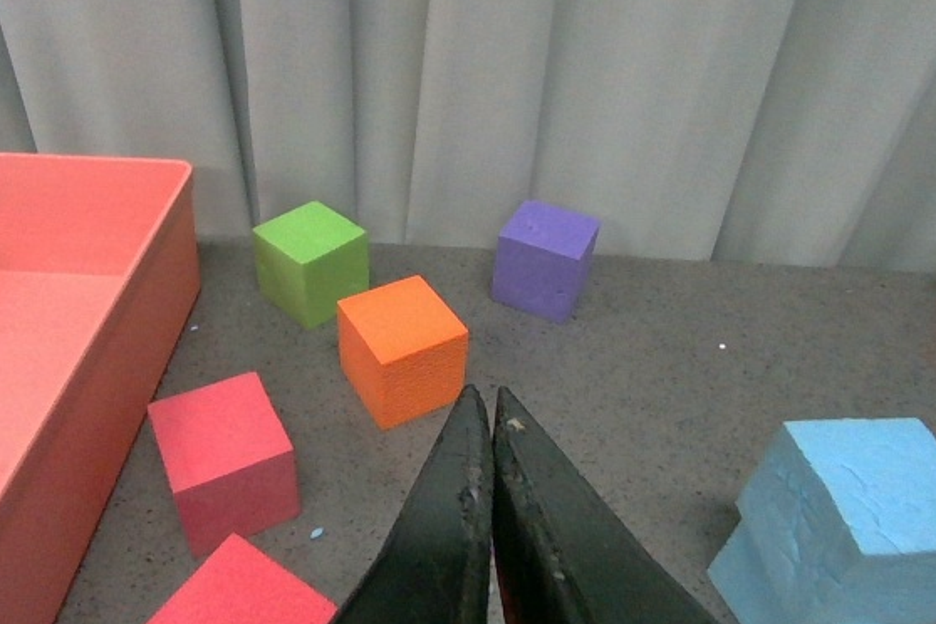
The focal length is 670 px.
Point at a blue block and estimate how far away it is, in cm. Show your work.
Pixel: (846, 510)
Edge pixels: (845, 420), (845, 623)
Apparent size = 623 - 420 = 203 px
True size ≈ 8.0 cm
Depth = focal length · true size / apparent size = 670 · 8.0 / 203 = 26.4 cm
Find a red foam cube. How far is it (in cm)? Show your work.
Pixel: (220, 435)
Edge pixels: (205, 386), (253, 534)
Apparent size = √((253 - 205)² + (534 - 386)²) = 156 px
True size ≈ 8.1 cm
Depth = focal length · true size / apparent size = 670 · 8.1 / 156 = 34.8 cm
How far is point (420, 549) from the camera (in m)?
0.067
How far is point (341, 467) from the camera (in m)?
0.393
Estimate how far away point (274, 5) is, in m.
0.446
